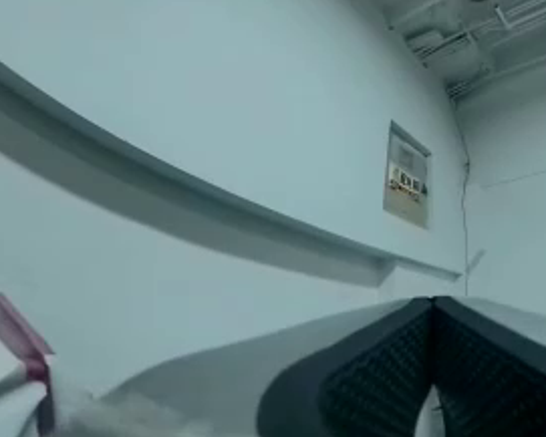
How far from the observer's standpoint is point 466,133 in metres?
1.943

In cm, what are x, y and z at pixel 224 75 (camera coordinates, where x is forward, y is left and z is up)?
(99.4, 18.4, 45.2)

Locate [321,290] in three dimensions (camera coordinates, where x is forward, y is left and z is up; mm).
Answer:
(1305, -185, -302)

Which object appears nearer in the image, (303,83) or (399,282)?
(303,83)

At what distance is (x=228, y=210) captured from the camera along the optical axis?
3.718 feet

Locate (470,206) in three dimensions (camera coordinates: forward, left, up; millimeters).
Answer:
(1805, -1317, 30)

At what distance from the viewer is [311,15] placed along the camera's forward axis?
1.247 metres

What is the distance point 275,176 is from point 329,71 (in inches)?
23.29

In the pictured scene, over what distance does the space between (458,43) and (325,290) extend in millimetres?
1829

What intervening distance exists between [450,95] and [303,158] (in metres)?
1.733

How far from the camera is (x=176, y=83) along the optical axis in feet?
2.973

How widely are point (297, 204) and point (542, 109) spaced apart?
1855mm

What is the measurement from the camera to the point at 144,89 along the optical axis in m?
0.854

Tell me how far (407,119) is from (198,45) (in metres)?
1.225

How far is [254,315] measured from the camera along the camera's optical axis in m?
1.137

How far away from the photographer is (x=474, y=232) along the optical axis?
173.9 centimetres

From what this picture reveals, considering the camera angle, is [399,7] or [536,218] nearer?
[536,218]

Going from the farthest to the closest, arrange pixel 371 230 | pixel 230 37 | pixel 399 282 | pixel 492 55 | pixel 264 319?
pixel 492 55 > pixel 399 282 > pixel 371 230 > pixel 264 319 > pixel 230 37

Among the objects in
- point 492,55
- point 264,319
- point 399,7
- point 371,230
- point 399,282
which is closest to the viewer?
point 264,319

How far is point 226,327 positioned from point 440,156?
1.589 metres

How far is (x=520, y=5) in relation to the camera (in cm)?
114.3

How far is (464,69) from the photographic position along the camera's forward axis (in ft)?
5.903

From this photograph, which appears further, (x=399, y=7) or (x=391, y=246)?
(x=399, y=7)
